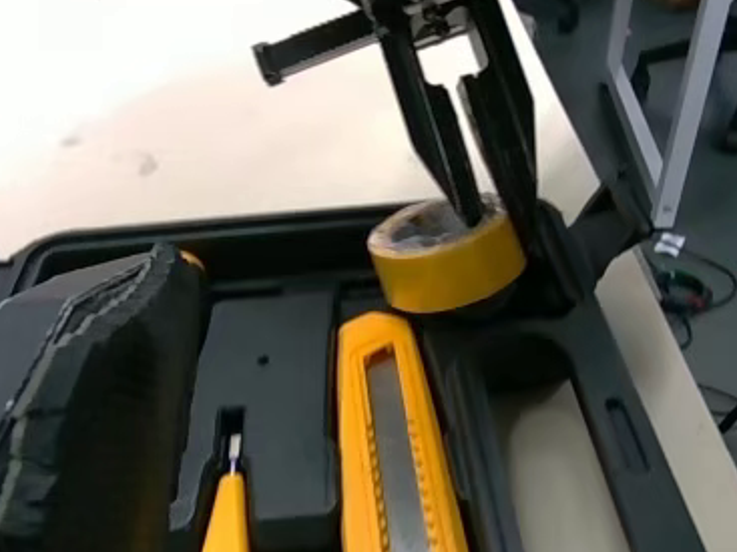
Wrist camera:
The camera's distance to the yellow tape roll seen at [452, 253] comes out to 9.0 inches.
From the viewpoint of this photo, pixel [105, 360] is 2.6 inches away.
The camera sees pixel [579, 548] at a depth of 7.8 inches.
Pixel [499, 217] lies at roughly 9.3 inches from the camera.
